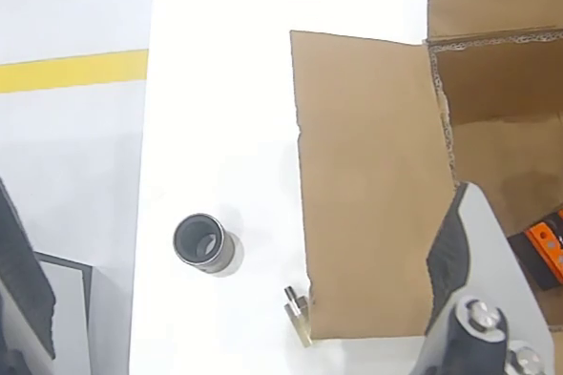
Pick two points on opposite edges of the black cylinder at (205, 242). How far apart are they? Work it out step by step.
Real size ≈ 4.9 cm
Edges: (185, 263), (221, 227)
Apparent size = sqrt((221 - 185)^2 + (263 - 227)^2) = 51 px
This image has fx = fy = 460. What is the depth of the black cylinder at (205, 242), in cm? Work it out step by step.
Distance from the camera = focal length * real size / apparent size = 460 * 4.9 / 51 = 44.2 cm
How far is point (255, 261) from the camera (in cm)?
50.0
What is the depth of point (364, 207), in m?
0.32
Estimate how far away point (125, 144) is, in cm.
124.2
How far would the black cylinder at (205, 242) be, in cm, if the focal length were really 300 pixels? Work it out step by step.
Distance from the camera = focal length * real size / apparent size = 300 * 4.9 / 51 = 28.8 cm
